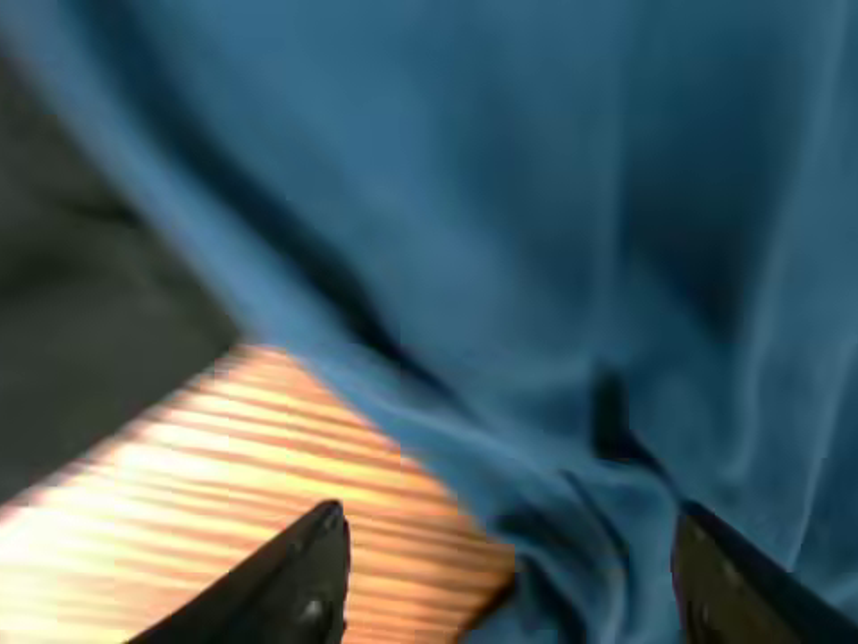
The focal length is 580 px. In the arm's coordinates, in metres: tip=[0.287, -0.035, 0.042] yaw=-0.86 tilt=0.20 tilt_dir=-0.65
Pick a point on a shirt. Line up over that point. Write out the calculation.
Shirt: at (749, 233)
Where the gripper would land: (467, 363)
Gap right in the image ≈ 0.073 m
Gap up in the image ≈ 0.031 m
Image right, in the arm's axes = (cos(yaw), sin(yaw)) = (cos(-0.86), sin(-0.86)) = (0.652, -0.758)
Image up, in the arm's axes = (-sin(yaw), cos(yaw)) = (0.758, 0.652)
Move = gap right × image right + gap up × image up = 0.073 × (0.652, -0.758) + 0.031 × (0.758, 0.652) = (0.071, -0.035) m
Goal = tip + move = (0.287, -0.035) + (0.071, -0.035) = (0.358, -0.070) m
Distance to move = √(0.071² + (-0.035)²) = 0.079 m
Lined up before moving (within 0.02 m)? 0.079 ≥ 0.02, so no
